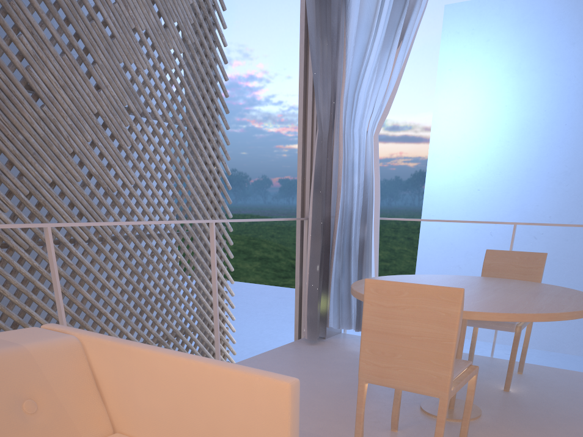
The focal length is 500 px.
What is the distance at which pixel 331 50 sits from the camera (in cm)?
211

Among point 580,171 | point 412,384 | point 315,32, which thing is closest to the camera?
point 412,384

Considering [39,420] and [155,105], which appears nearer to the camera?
[39,420]

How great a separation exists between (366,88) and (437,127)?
653cm

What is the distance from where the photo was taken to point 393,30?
2010 millimetres

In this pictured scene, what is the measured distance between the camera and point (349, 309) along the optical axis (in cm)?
210

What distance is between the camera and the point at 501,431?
1204mm

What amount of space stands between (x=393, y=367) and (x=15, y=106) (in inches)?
106

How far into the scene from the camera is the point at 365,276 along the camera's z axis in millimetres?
2050

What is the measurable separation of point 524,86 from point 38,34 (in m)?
6.31

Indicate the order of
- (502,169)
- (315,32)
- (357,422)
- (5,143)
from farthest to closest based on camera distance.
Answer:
(502,169) → (5,143) → (315,32) → (357,422)

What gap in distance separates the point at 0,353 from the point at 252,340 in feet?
23.3

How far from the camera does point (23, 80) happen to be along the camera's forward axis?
3.10m

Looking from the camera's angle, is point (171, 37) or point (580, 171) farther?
point (580, 171)

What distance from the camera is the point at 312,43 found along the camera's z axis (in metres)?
1.98

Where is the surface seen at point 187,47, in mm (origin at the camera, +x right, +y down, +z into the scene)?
(-771, -1179, 4528)

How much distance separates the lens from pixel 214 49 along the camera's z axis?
4.55 metres

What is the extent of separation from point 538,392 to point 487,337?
672cm

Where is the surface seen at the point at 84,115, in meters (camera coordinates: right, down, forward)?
(-1.20, -0.55, 3.37)

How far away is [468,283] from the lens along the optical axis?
1460 millimetres

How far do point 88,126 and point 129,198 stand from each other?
1.68 feet

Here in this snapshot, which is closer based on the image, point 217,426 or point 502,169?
point 217,426

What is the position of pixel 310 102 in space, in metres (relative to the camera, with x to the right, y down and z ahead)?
(0.07, -0.40, 2.18)
